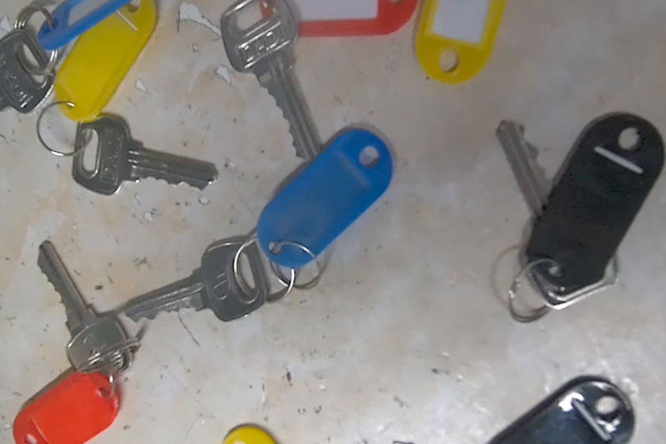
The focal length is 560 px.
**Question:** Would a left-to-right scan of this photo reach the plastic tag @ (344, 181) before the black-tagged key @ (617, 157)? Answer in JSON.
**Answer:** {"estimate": "yes"}

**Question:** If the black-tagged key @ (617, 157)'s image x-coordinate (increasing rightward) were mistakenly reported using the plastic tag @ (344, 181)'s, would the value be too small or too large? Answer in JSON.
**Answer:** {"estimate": "too small"}

